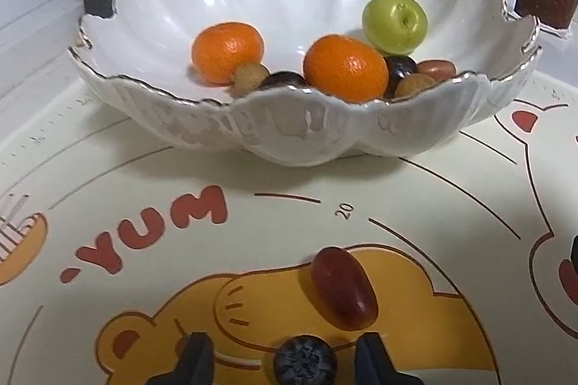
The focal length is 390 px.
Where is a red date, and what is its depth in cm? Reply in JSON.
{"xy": [342, 285], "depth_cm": 13.6}
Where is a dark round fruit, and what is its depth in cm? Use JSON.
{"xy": [304, 362], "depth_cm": 12.1}
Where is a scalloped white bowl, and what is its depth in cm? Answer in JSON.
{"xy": [131, 56], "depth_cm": 22.6}
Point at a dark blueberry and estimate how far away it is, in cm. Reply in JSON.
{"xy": [286, 73], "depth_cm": 19.6}
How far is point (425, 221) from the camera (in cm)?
17.3
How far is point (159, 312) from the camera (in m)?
0.150
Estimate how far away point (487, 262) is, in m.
0.157
